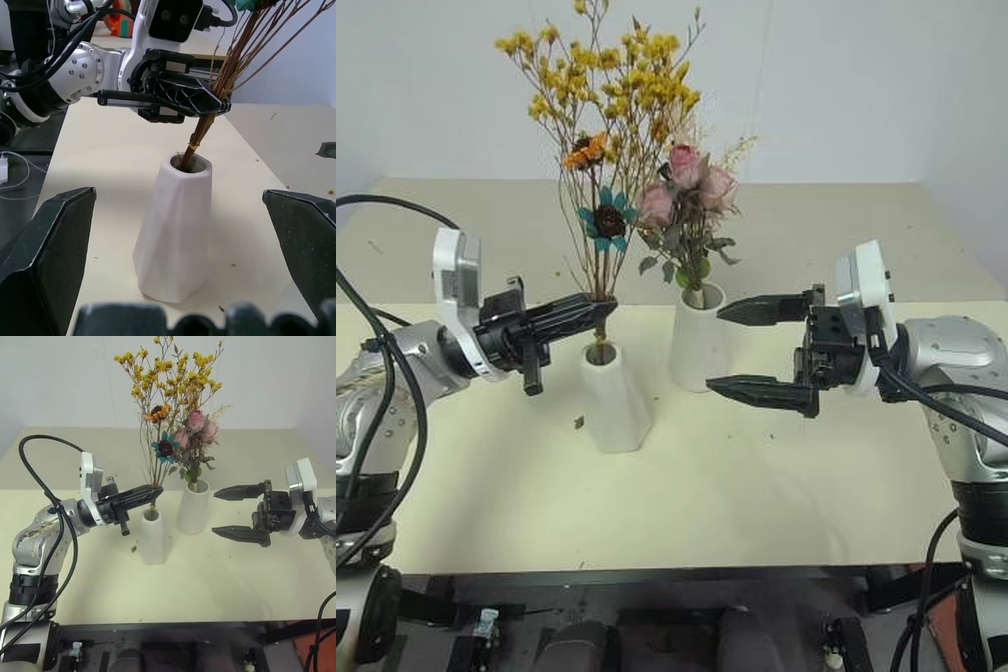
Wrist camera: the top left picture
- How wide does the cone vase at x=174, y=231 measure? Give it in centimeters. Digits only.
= 6.5
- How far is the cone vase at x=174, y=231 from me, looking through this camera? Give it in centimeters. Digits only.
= 23.8
